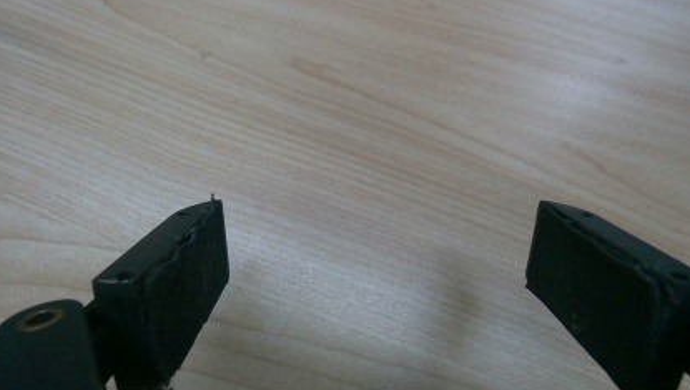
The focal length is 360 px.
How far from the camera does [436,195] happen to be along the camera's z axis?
133 millimetres

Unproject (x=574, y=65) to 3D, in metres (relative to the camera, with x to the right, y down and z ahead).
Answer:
(0.105, -0.060, 0.164)

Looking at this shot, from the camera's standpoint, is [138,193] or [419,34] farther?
[419,34]

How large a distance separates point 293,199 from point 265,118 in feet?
0.119

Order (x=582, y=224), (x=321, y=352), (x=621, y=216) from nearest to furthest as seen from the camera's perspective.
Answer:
(x=582, y=224), (x=321, y=352), (x=621, y=216)

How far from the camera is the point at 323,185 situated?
13.2 centimetres

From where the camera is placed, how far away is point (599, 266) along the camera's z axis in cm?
7.0

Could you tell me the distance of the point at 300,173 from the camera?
0.133 meters

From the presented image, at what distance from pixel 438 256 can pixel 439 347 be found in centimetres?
2.9

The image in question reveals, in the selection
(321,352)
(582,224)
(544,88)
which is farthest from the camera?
(544,88)

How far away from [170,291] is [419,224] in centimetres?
8.6

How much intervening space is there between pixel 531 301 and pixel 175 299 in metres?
0.109

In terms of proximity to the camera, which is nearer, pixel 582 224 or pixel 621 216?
pixel 582 224

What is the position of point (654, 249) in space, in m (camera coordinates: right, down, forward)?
(0.058, 0.010, 0.067)

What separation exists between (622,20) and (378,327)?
19.2cm

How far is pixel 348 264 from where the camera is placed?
0.121m

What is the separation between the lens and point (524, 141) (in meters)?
0.145

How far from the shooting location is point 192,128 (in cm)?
13.7

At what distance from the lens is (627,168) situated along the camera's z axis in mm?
144

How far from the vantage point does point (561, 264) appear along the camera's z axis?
0.081 metres

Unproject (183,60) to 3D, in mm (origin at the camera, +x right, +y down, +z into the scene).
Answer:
(-67, -56, 149)

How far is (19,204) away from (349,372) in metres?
0.122
